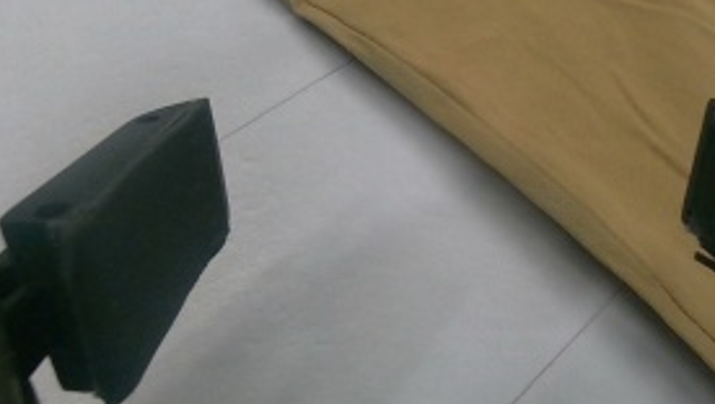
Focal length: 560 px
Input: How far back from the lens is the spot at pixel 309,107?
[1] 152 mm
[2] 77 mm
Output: [1]
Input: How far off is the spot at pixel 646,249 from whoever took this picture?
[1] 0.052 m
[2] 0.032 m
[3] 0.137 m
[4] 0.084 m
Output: [3]
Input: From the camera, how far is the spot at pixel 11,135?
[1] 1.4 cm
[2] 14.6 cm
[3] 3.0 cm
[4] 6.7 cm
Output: [2]
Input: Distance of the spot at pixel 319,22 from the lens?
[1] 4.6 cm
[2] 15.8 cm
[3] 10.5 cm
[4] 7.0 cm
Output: [2]
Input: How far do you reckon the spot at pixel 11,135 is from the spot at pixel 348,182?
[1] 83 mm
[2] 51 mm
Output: [1]
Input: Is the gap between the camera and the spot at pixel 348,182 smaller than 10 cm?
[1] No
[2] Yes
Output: [1]
